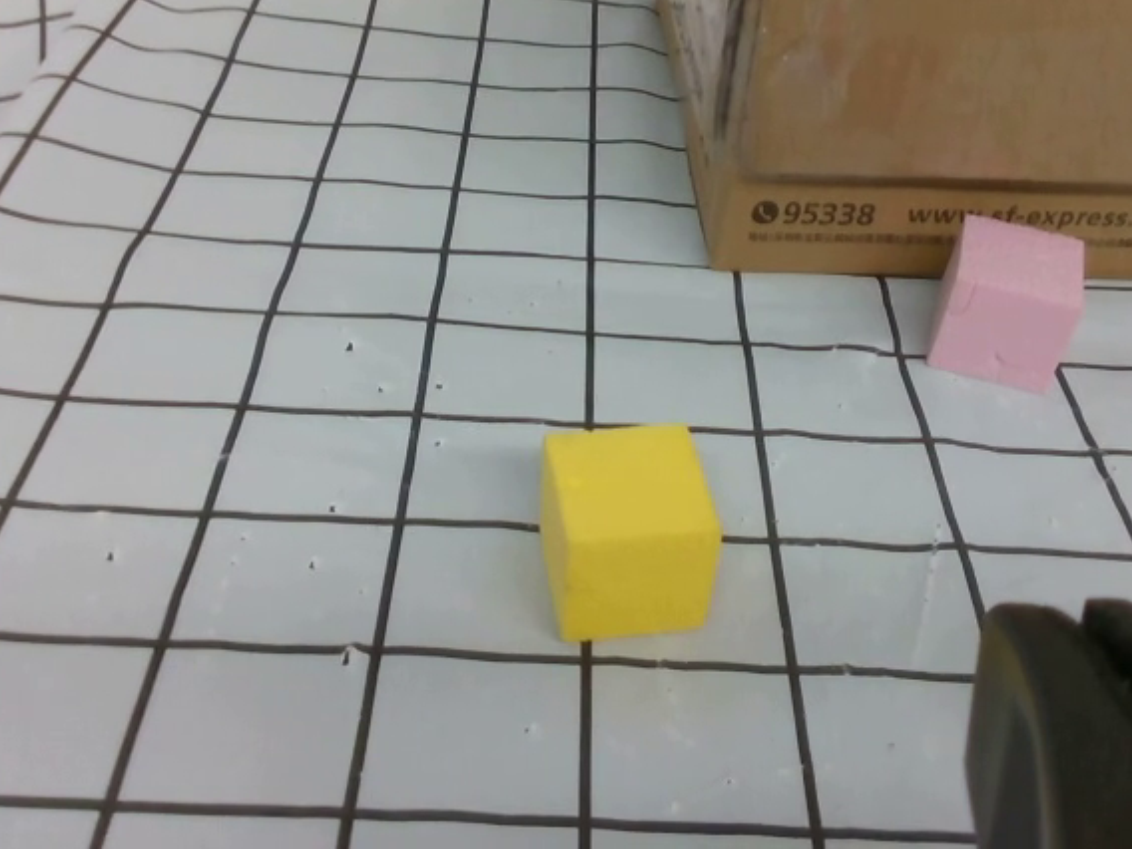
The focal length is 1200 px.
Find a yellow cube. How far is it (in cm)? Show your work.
Position in the image: (632, 539)
Endpoints: (620, 428), (640, 634)
Size in the image = sqrt((640 - 620)^2 + (634 - 428)^2) = 207 px
Real size: about 4.9 cm
Depth = focal length * real size / size in the image = 1200 * 4.9 / 207 = 28.4 cm
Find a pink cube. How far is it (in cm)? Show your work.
Position in the image: (1009, 311)
Endpoints: (993, 380), (1028, 228)
Size in the image = sqrt((1028 - 993)^2 + (380 - 228)^2) = 156 px
Real size: about 4.8 cm
Depth = focal length * real size / size in the image = 1200 * 4.8 / 156 = 36.9 cm
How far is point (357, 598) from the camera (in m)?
0.288
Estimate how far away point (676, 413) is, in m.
0.346
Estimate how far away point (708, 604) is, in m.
0.283
